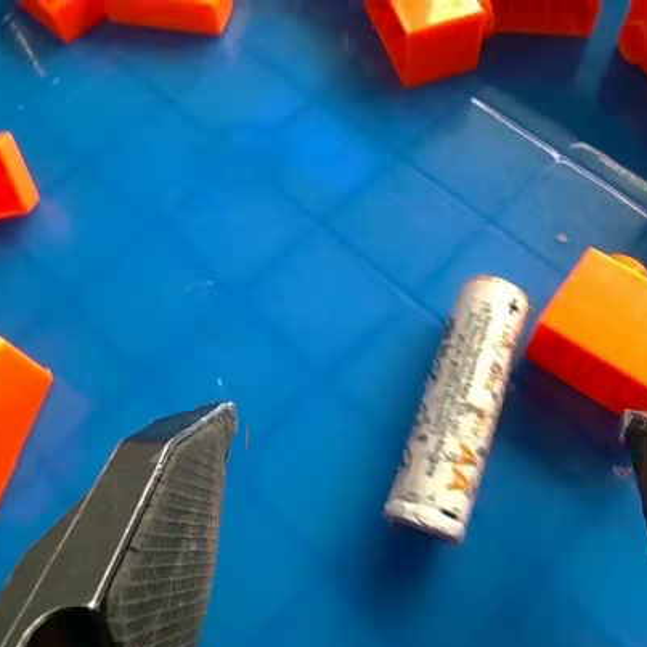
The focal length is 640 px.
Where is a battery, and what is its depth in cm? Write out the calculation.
Position in the image: (459, 406)
Edges: (425, 392), (498, 417)
Apparent span = √((498 − 425)² + (417 − 392)²) = 77 px
Physical span ≈ 1.3 cm
Depth = focal length × physical span / apparent span = 640 × 1.3 / 77 = 10.8 cm
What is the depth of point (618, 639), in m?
0.11
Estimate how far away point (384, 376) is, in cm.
13.1
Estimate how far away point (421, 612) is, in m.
0.11
